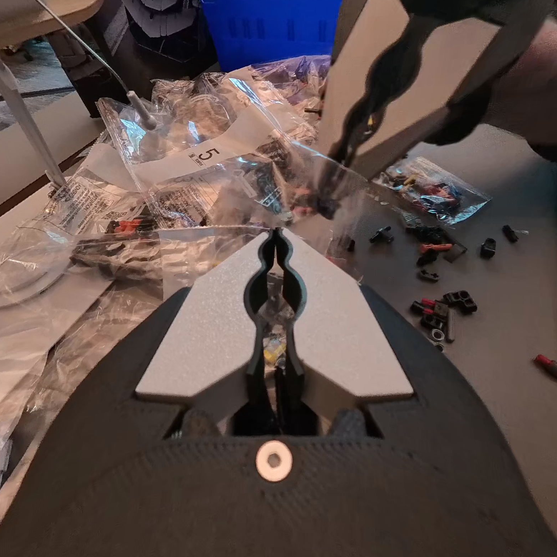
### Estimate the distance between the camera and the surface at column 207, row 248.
Somewhere near 22.0 centimeters.

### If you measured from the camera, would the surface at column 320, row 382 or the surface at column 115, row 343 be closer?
The surface at column 320, row 382 is the nearer one.

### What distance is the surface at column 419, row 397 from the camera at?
6.5 centimeters from the camera.

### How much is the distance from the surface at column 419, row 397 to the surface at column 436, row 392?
The distance is about 0.4 centimeters.

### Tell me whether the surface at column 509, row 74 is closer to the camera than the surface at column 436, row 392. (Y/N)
N

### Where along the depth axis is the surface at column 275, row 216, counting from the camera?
It's about 25.7 centimeters away.

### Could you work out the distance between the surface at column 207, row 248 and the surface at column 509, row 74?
The distance is about 23.5 centimeters.

